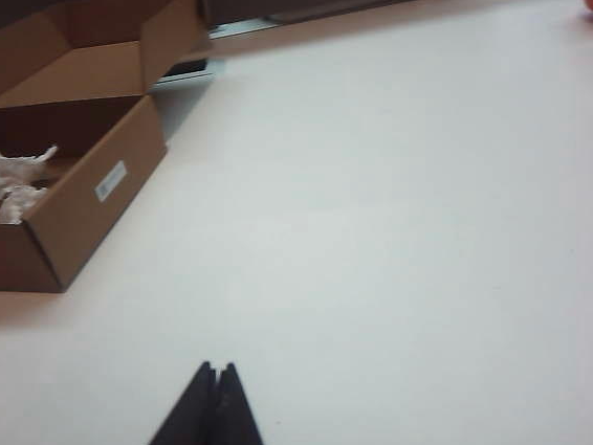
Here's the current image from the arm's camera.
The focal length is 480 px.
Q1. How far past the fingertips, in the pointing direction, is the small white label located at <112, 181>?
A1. That'd be 262 mm.

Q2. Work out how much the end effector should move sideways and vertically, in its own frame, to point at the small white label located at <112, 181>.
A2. You'd move 116 mm to the left and 104 mm down.

